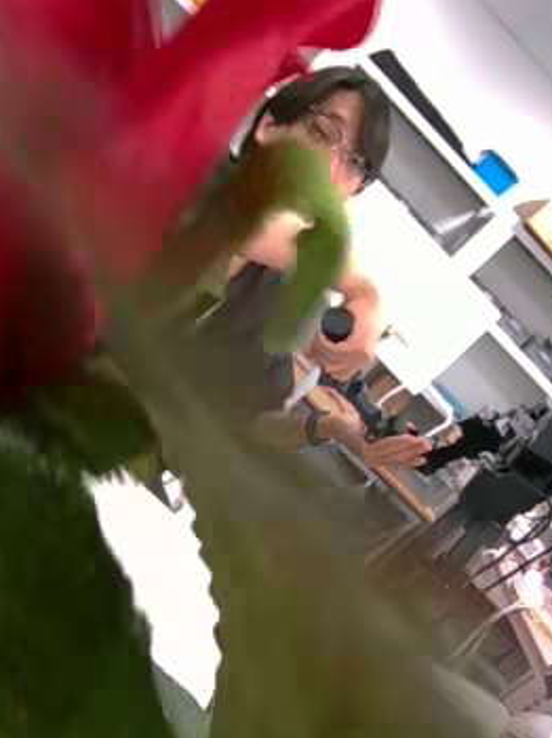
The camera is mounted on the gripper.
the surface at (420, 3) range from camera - 542.5 centimeters
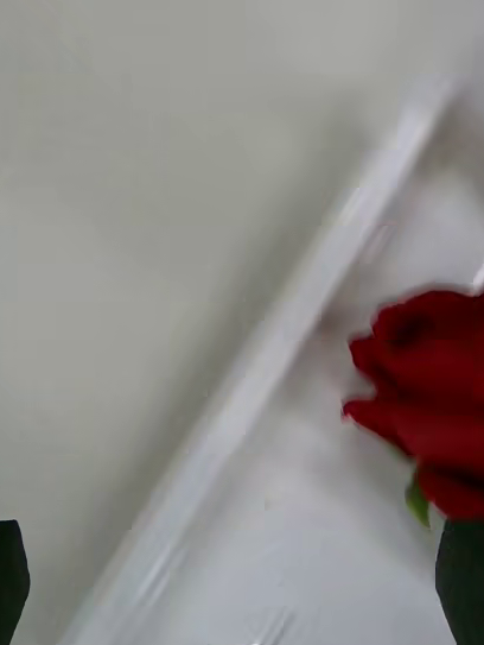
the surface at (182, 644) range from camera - 20.7 centimeters
